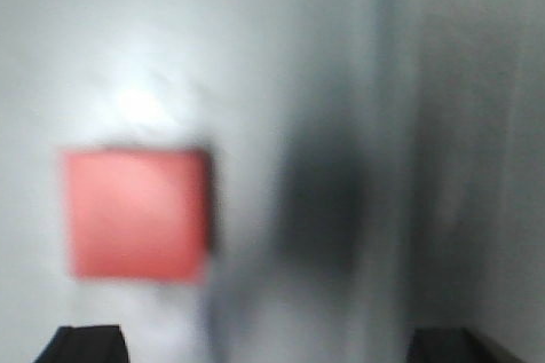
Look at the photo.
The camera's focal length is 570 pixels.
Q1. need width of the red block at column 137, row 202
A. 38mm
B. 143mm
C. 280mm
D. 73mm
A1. A

